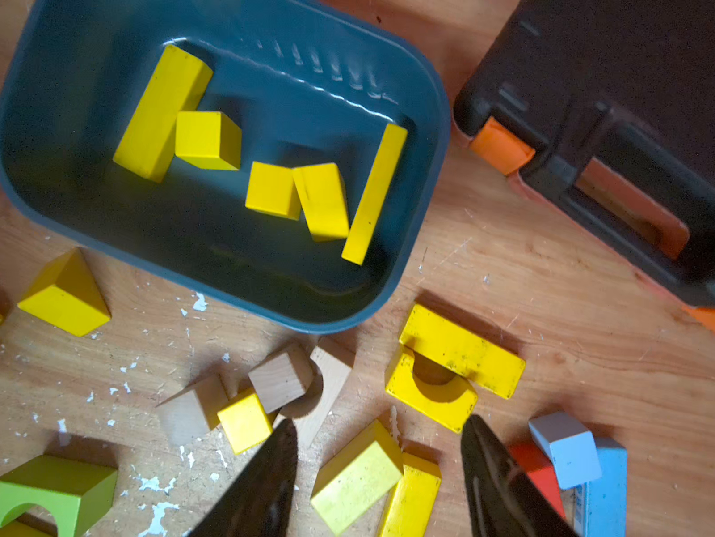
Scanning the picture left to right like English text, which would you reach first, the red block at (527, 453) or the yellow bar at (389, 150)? The yellow bar.
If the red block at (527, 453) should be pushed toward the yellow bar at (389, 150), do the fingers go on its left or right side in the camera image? Right.
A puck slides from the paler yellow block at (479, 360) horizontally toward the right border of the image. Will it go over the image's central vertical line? No.
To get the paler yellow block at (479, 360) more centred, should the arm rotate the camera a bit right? Yes.
